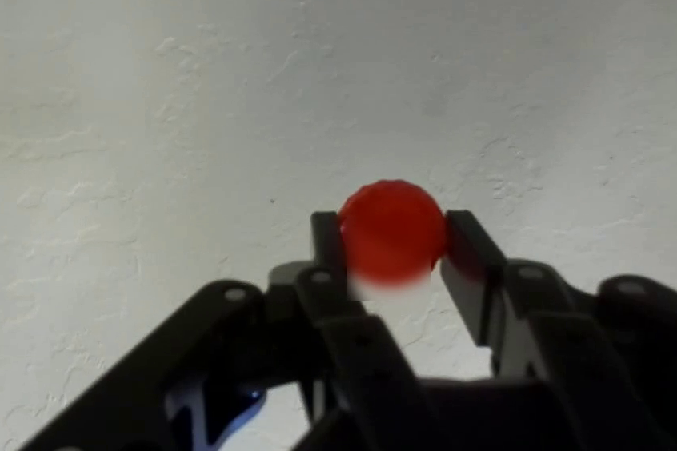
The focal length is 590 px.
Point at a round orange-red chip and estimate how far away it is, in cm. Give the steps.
Location: (390, 215)
Opposite edges: (384, 180), (403, 283)
Size in the image = sqrt((403 - 384)^2 + (283 - 180)^2) = 105 px
Physical size: about 2.8 cm
Distance = focal length * physical size / size in the image = 590 * 2.8 / 105 = 15.7 cm
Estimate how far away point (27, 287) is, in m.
0.33
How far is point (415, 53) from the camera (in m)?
0.34
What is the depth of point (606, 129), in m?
0.35
